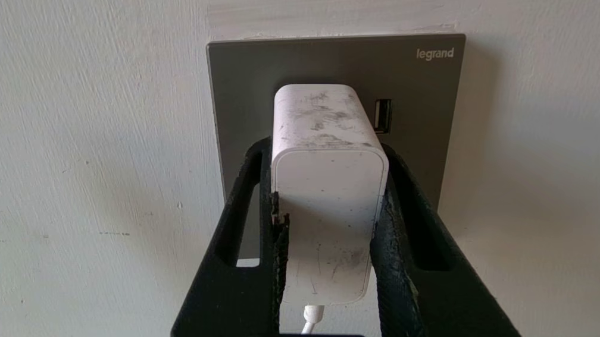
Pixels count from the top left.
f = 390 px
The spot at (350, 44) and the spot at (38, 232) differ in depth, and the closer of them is the spot at (350, 44).
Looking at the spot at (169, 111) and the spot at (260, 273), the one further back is the spot at (169, 111).
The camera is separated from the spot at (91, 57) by 14.0cm.
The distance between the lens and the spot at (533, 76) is 15.1cm.
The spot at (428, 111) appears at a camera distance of 14.7cm.
